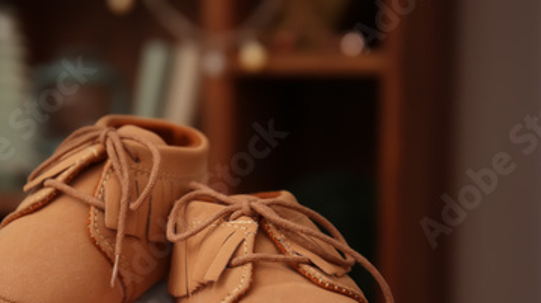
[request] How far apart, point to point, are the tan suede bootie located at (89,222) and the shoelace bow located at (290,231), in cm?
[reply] 7.1 centimeters.
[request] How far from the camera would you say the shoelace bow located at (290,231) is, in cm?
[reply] 39.2 centimeters.
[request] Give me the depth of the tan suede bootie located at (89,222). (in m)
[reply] 0.405 meters.
